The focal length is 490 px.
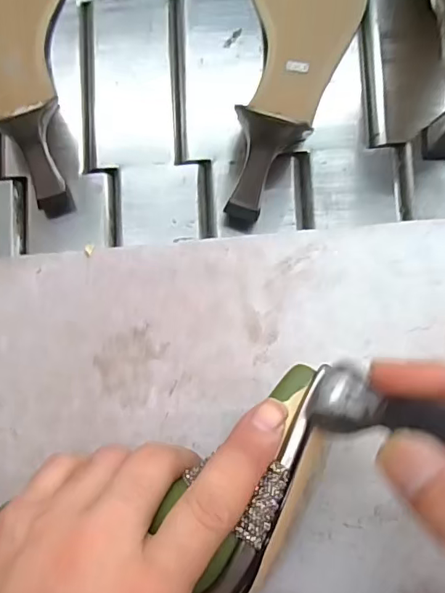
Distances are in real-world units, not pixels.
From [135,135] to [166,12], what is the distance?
0.302 feet

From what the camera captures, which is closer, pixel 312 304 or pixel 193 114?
pixel 312 304

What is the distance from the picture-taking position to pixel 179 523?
161 mm

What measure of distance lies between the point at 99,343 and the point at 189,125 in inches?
6.88

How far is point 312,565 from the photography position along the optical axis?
9.63 inches

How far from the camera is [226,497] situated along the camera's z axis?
6.46 inches

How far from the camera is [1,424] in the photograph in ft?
0.825

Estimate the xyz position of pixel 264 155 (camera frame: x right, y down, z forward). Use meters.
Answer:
(0.023, -0.080, 0.312)

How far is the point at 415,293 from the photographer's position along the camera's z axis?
28.0 cm

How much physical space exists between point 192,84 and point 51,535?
0.310 meters

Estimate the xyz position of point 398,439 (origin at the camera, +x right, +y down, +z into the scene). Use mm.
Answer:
(55, 46, 157)

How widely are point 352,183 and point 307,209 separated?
0.108 feet

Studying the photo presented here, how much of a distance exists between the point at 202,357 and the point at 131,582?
5.33 inches

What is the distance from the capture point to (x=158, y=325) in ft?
0.885

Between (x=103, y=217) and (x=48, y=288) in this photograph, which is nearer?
(x=48, y=288)

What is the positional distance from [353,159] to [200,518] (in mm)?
271

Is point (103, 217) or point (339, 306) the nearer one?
point (339, 306)

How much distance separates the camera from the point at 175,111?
36.2 cm

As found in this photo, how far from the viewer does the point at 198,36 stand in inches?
14.70

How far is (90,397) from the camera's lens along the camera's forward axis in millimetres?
260

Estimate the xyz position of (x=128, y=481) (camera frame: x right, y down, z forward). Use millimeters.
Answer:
(-38, 75, 184)
